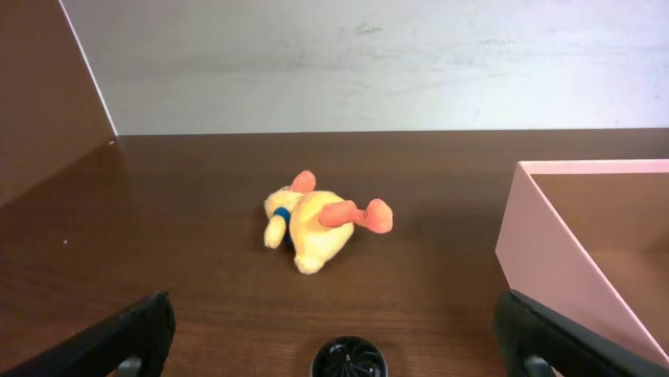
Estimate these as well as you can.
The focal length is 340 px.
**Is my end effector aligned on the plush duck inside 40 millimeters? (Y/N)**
N

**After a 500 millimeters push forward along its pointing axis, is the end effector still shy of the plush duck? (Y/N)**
N

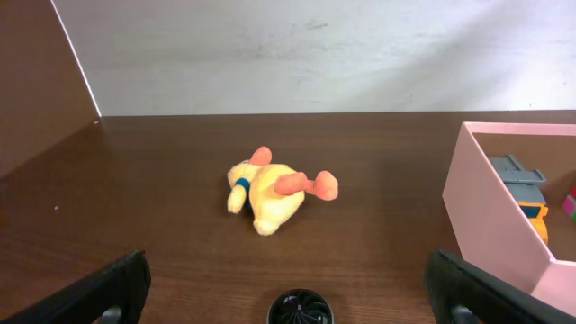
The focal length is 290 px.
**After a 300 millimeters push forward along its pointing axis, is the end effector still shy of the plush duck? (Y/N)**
N

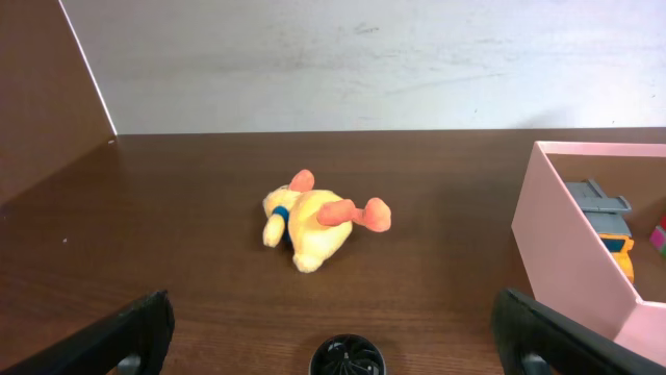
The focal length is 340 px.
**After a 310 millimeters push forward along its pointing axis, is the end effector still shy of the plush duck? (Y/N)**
N

